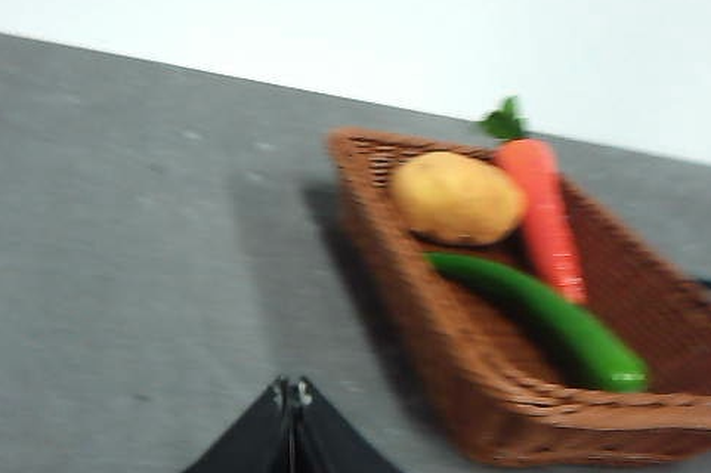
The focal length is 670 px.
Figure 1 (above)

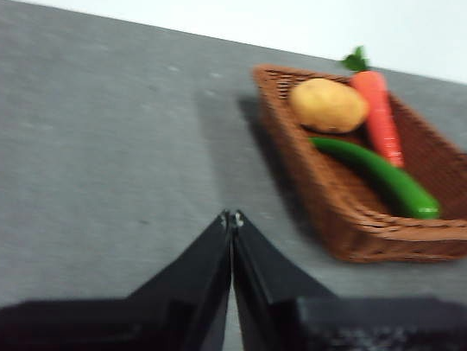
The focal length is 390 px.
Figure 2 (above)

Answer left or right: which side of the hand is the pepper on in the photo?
right

